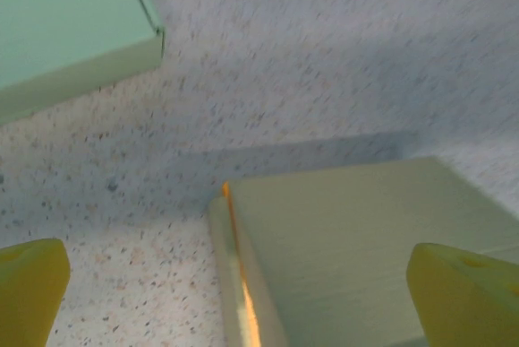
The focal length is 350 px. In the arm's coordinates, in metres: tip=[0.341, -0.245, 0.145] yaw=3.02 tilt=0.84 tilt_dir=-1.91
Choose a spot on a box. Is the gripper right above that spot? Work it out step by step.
Box: pixel (52, 20)
Where the gripper would land: (188, 257)
Gap right in the picture ≈ -0.089 m
Gap up in the picture ≈ 0.128 m
Picture right, in the arm's axes = (cos(yaw), sin(yaw)) = (cos(3.02), sin(3.02)) = (-0.993, 0.121)
Picture up, in the arm's axes = (-sin(yaw), cos(yaw)) = (-0.121, -0.993)
Move = gap right × picture right + gap up × picture up = -0.089 × (-0.993, 0.121) + 0.128 × (-0.121, -0.993) = (0.073, -0.138) m
Goal = tip + move = (0.341, -0.245) + (0.073, -0.138) = (0.414, -0.383) m
Distance to move = √(0.073² + (-0.138)²) = 0.156 m
Lined up (within 0.02 m)? 0.156 ≥ 0.02, so no
